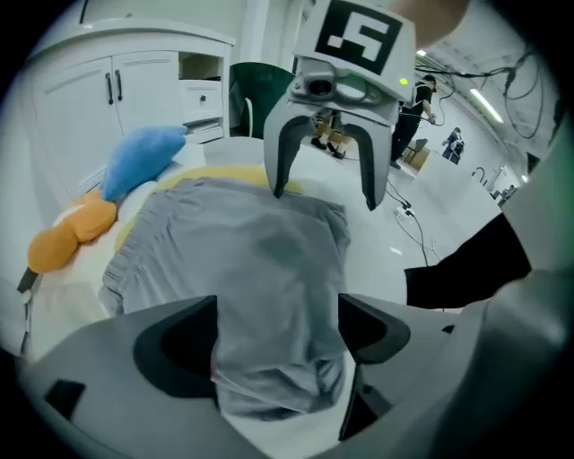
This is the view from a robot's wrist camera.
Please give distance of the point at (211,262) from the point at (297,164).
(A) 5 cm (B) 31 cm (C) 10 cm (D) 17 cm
B

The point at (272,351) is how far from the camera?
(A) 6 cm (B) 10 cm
B

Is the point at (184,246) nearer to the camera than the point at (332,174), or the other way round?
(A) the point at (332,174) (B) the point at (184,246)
B

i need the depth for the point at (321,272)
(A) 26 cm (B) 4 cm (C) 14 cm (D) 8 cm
C

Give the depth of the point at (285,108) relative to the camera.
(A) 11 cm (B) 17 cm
A

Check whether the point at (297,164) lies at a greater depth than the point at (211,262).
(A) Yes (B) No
A

